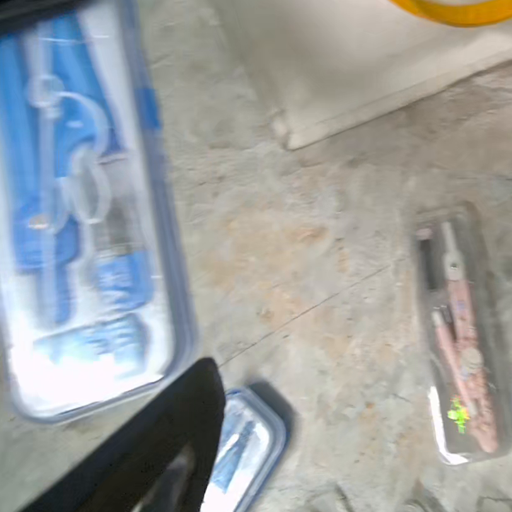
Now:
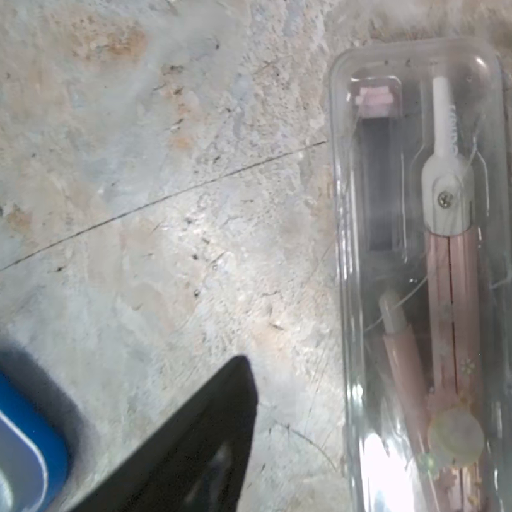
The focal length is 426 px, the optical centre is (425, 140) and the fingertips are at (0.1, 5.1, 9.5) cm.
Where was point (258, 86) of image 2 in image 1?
[374, 240]
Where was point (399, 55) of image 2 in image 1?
[431, 216]
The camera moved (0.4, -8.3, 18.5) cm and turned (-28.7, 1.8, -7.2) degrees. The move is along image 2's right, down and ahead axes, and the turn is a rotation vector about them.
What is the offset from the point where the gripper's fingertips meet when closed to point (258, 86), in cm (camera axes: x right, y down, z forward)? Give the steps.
In image 1: (374, 240)
Lens distortion: small
Corrected for the turn = (374, 240) rotated by (28.7, -1.8, 7.2) degrees = (361, 14)
Disparity in x = 361 - 258 = 103 px
Pixels from centre = 361 - 425 = -64 px
Depth = (focal length * move right - pixels from centre * move ahead) / disparity = (426 * 0.4 - (-64) * 18.5) / 103 = (170.4 - (-1184)) / 103 = 1354.4 / 103 = 13.1 cm
Right of the camera = (x - centre x) * depth / focal length = (258 - 425) * 13.1 / 426 = -5.1 cm
Down from the camera = (y - centre y) * depth / focal length = (86 - 140) * 13.1 / 426 = -1.7 cm
Offset = (right, down, depth) - fingertips = (-5.1, -1.7, 13.1) - (0.1, 5.1, 9.5) = (-5.2, -6.8, 3.6) cm
Between the fingers? no
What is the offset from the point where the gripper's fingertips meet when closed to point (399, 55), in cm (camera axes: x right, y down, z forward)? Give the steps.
In image 1: (431, 216)
Lens distortion: small, but non-square pixels can throw off triangulation
Estimated depth: about 12.8 cm
Right of the camera: about -0.8 cm
Down from the camera: about -2.4 cm
Offset = (right, down, depth) - fingertips = (-0.8, -2.4, 12.8) - (0.1, 5.1, 9.5) = (-0.9, -7.5, 3.3) cm
Between the fingers? no
